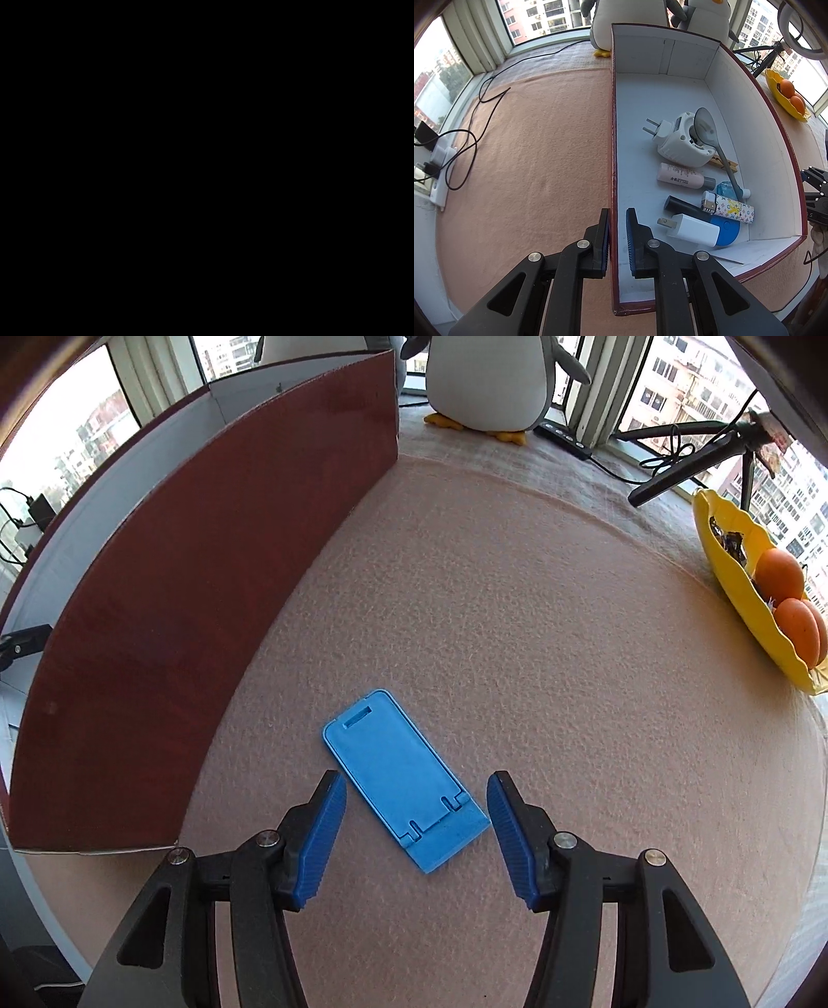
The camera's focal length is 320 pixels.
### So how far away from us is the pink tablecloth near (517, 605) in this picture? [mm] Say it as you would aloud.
One hundred sixty-five millimetres.

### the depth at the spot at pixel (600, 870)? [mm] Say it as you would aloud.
Sixty-one millimetres.

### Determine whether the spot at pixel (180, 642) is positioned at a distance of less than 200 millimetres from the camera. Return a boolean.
True

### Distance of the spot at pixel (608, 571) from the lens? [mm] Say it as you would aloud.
One hundred seventy-seven millimetres.

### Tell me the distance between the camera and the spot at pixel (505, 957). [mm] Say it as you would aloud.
One hundred eight millimetres.

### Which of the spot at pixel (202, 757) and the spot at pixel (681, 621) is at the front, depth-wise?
The spot at pixel (202, 757).

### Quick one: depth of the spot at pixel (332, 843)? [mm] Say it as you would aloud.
Ninety-seven millimetres.

